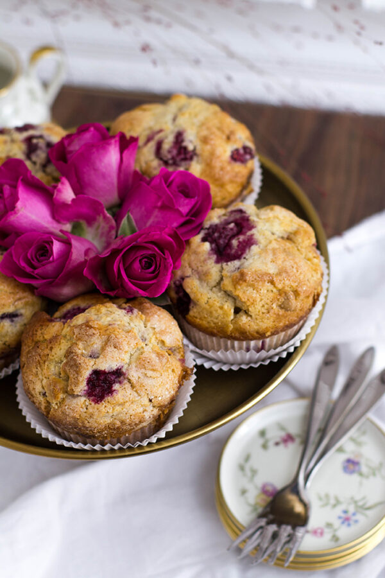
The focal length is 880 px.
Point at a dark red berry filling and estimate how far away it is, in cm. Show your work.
Position in the image: (230, 236)
Endpoints: (215, 261), (247, 214)
Size in pixels = sqrt((247 - 215)**2 + (261 - 214)**2) = 57 px
Real size ~ 2.6 cm
Distance from the camera = focal length * real size / size in pixels = 880 * 2.6 / 57 = 40.1 cm
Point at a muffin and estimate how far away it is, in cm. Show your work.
Position in the image: (104, 367)
Endpoints: (20, 365), (190, 371)
Size in pixels = sqrt((190 - 20)**2 + (371 - 365)**2) = 170 px
Real size ~ 7.2 cm
Distance from the camera = focal length * real size / size in pixels = 880 * 7.2 / 170 = 37.3 cm
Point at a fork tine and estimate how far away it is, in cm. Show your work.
Position in the image: (295, 542)
Endpoints: (286, 565), (302, 526)
Size in pixels = sqrt((302 - 286)**2 + (565 - 526)**2) = 42 px
Real size ~ 2.0 cm
Distance from the camera = focal length * real size / size in pixels = 880 * 2.0 / 42 = 41.9 cm
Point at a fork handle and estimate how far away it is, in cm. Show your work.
Position in the image: (318, 407)
Endpoints: (299, 485), (335, 345)
Size in pixels = sqrt((335 - 299)**2 + (485 - 345)**2) = 145 px
Real size ~ 7.7 cm
Distance from the camera = focal length * real size / size in pixels = 880 * 7.7 / 145 = 46.7 cm
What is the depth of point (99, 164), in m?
0.400
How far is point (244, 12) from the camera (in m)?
0.584
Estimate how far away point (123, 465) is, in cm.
46.0
